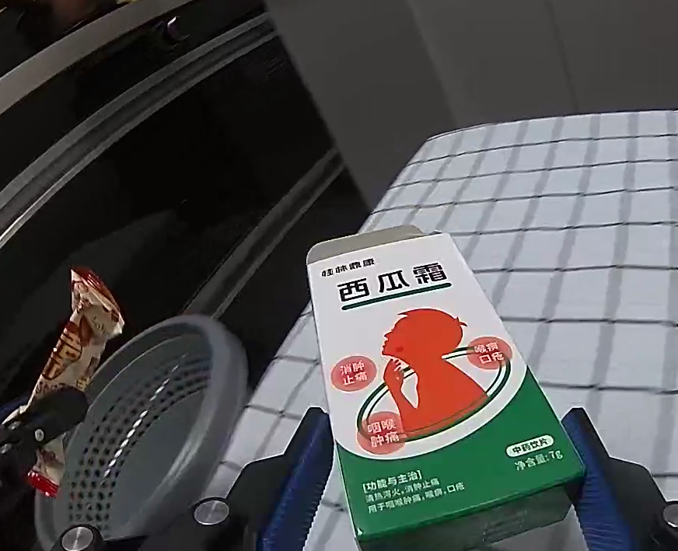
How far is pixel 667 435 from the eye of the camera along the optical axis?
0.566 feet

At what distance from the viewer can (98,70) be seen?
0.544 meters

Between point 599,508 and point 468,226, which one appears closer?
point 599,508

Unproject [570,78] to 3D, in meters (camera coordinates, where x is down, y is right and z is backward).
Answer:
(-0.513, 0.554, -1.031)

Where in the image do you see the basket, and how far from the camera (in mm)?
(155, 402), 511 mm

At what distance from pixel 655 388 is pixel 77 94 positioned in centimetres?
67.3

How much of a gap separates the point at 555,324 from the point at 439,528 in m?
0.210

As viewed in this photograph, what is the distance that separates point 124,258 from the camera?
591 millimetres

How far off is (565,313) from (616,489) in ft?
0.689

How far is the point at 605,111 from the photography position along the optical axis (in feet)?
3.379

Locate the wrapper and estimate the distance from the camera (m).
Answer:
[78,348], 0.206 m

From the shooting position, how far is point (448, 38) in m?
1.135

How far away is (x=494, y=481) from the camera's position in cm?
8.6

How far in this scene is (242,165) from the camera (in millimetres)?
745

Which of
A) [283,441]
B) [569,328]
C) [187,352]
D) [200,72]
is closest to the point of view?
[569,328]

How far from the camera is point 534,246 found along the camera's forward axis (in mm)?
326

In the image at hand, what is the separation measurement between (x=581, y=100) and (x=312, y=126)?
70.4 centimetres

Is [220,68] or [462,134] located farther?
[220,68]

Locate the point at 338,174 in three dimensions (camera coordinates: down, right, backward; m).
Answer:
(-0.196, -0.005, -0.920)
